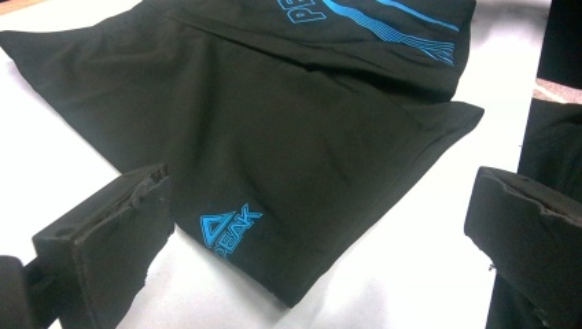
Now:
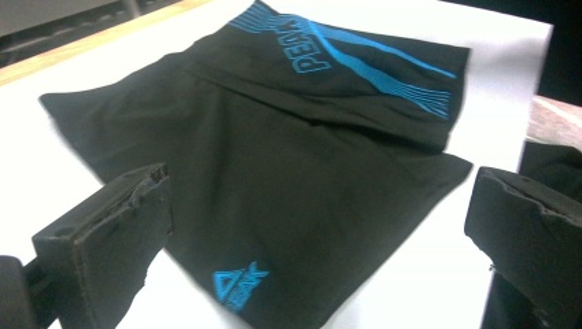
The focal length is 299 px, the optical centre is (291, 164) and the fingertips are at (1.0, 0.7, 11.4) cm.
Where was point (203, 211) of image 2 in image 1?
[189, 155]
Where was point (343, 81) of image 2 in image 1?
[342, 30]
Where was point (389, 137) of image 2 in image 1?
[393, 84]
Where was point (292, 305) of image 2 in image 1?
[291, 248]
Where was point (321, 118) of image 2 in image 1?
[319, 62]
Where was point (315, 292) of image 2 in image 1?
[317, 235]
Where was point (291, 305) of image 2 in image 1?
[290, 248]
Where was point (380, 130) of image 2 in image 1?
[384, 75]
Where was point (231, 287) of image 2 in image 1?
[220, 230]
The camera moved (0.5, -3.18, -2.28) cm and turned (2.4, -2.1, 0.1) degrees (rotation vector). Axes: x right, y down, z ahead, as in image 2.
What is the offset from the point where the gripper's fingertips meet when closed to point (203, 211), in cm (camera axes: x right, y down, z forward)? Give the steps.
Same point in image 1: (189, 155)
Lens distortion: small
With the camera's turn undone = (189, 155) rotated by (-2.4, 2.1, -0.1) degrees = (201, 168)
Shift in y = 168 - 211 = -43 px
Pixels from centre = 168 - 164 = 4 px
Depth = (focal length * move down - pixels from centre * move ahead) / shift = (299 * (-3.18) - 4 * (-2.28)) / (-43) = (-950.82 - (-9.12)) / (-43) = -941.7 / (-43) = 21.9 cm
Right of the camera = (x - centre x) * depth / focal length = (203 - 291) * 21.9 / 299 = -6.4 cm
Down from the camera = (y - centre y) * depth / focal length = (211 - 164) * 21.9 / 299 = 3.4 cm
From the fingertips = (right, down, depth) - fingertips = (-6.4, 3.4, 21.9) - (1.0, 0.7, 11.4) = (-7.4, 2.7, 10.5) cm
Between the fingers? no
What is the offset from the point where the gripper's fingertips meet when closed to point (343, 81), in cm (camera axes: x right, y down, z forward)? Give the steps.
Same point in image 1: (342, 30)
Lens distortion: small
With the camera's turn undone = (342, 30) rotated by (-2.4, 2.1, -0.1) degrees = (352, 44)
Shift in y = 44 - 81 = -37 px
Pixels from centre = 44 - 164 = -120 px
Depth = (focal length * move down - pixels from centre * move ahead) / shift = (299 * (-3.18) - (-120) * (-2.28)) / (-37) = (-950.82 - 273.6) / (-37) = -1224.42 / (-37) = 33.1 cm
Right of the camera = (x - centre x) * depth / focal length = (343 - 291) * 33.1 / 299 = 5.8 cm
Down from the camera = (y - centre y) * depth / focal length = (81 - 164) * 33.1 / 299 = -9.2 cm
From the fingertips = (right, down, depth) - fingertips = (5.8, -9.2, 33.1) - (1.0, 0.7, 11.4) = (4.8, -9.9, 21.7) cm
Between the fingers? no
